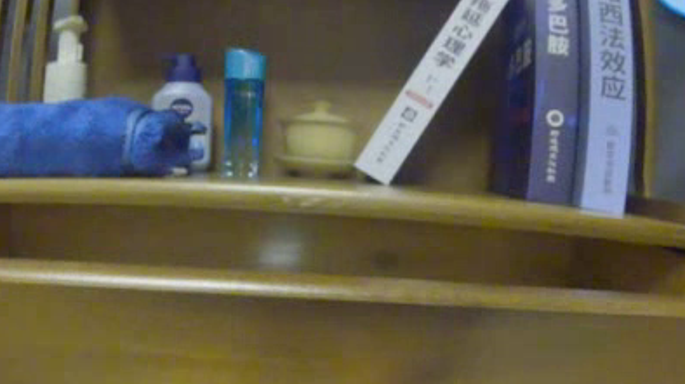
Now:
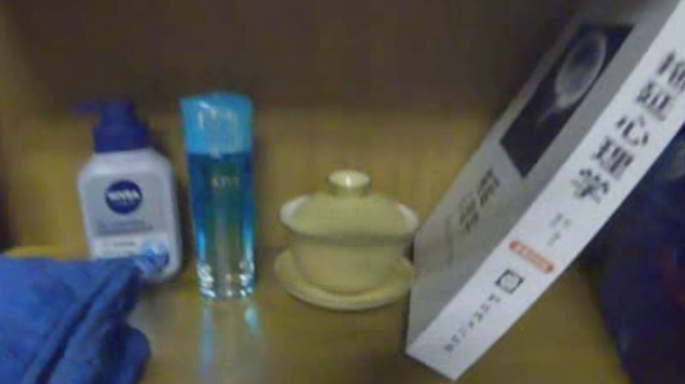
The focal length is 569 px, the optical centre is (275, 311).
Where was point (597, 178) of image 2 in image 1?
[447, 56]
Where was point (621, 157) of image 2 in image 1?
[458, 45]
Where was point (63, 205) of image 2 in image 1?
hidden
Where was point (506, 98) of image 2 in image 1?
hidden
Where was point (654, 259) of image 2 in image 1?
[510, 126]
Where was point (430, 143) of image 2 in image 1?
[374, 102]
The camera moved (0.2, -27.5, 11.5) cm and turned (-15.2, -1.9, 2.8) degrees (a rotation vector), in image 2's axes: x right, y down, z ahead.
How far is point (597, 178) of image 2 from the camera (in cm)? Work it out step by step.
In image 1: (447, 56)
Lens distortion: too large to triangulate
Depth by eye ≈ 20.4 cm
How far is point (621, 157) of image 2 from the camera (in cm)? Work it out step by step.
In image 1: (458, 45)
Lens distortion: too large to triangulate
Depth by eye ≈ 19.6 cm
